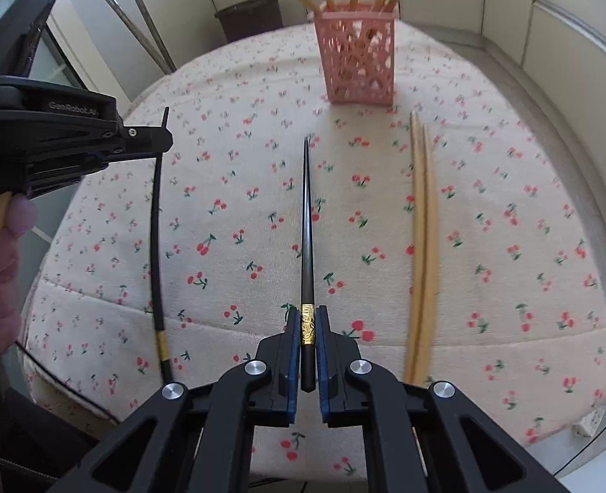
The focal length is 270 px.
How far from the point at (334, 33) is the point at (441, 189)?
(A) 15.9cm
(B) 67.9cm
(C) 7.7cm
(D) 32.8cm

A

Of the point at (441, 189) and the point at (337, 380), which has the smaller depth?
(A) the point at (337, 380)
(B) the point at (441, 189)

A

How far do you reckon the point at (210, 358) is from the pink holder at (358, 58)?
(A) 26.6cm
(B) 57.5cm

A

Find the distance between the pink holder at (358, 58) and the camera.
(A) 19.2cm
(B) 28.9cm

A

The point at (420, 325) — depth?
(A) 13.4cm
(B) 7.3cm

A

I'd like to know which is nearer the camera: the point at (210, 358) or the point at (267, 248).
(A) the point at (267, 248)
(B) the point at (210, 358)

B

